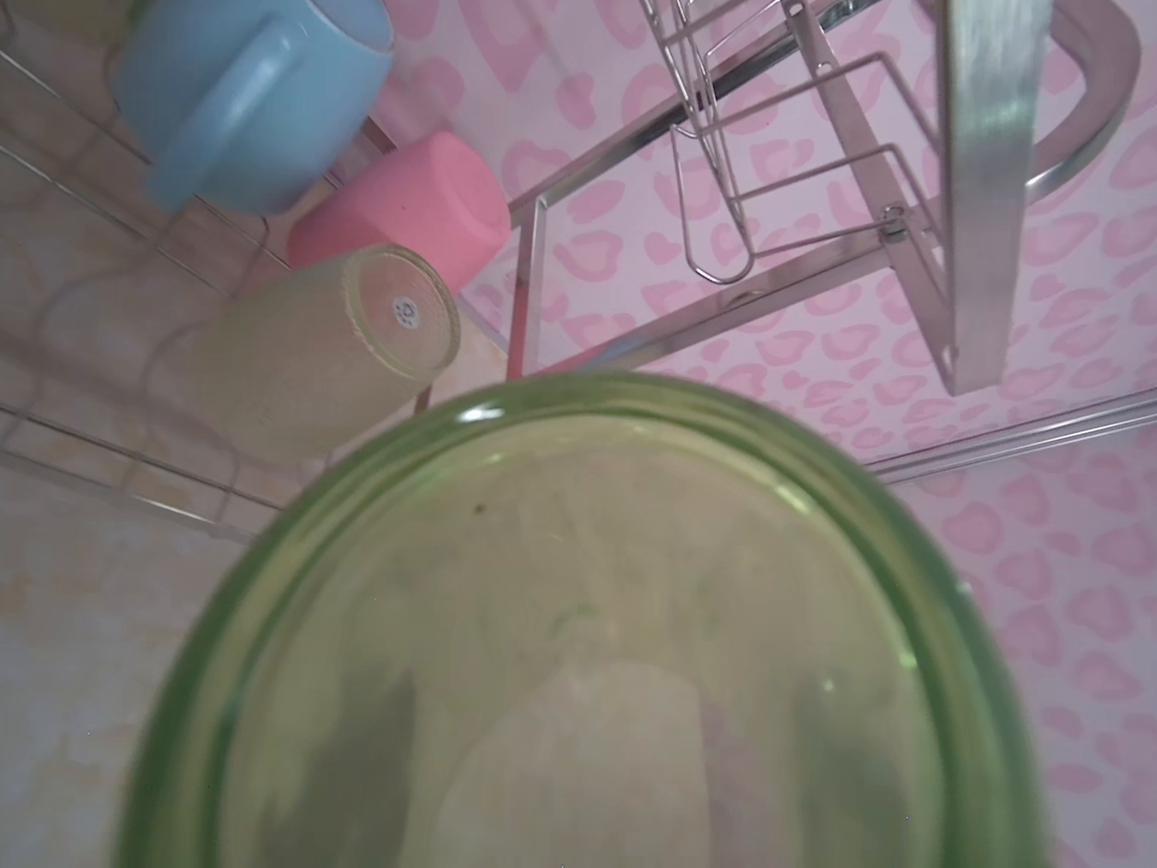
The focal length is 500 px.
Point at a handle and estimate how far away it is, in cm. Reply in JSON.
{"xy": [184, 163], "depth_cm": 19.1}
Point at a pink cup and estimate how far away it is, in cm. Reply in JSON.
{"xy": [428, 203], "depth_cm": 24.1}
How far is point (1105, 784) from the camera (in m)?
0.558
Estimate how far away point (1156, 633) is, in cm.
58.5
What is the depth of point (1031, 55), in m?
0.072
